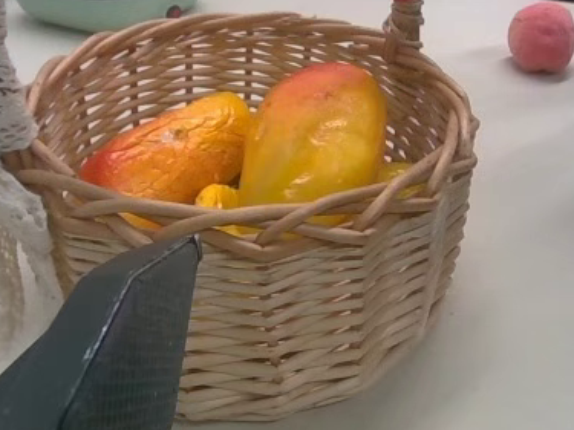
Is the spot at (251, 86) nearer the camera than the spot at (414, 210) is? (Y/N)
=> N
how far away is the peach at (541, 37) from the spot at (414, 210)
I need it in inches. Round it. Answer in a sentence.
=> That's roughly 16 inches.
Could you work out the distance between the spot at (260, 182) and the spot at (230, 49)? I need it in inches. Round it. Tell me briefly.
=> Around 5 inches, point to point.
Distance from camera to the peach at (541, 37) minus distance to the spot at (37, 156): what is it? I need it in inches. Round it. Tell me briefly.
=> by 13 inches
Tell me the distance from the camera to the spot at (230, 49). I need it in inches. Round it. Answer in a sentence.
=> I'd say 13 inches.
How far is the spot at (169, 184) from where the picture was taken? I need it in inches. Round it. Tell me briefly.
=> About 11 inches.
Are the camera and the spot at (260, 182) more than 20 inches apart? (Y/N)
=> N
Please determine how far apart the spot at (311, 26) and the spot at (169, 184) are. I need it in inches. Round it. Tell me briefly.
=> Around 5 inches.
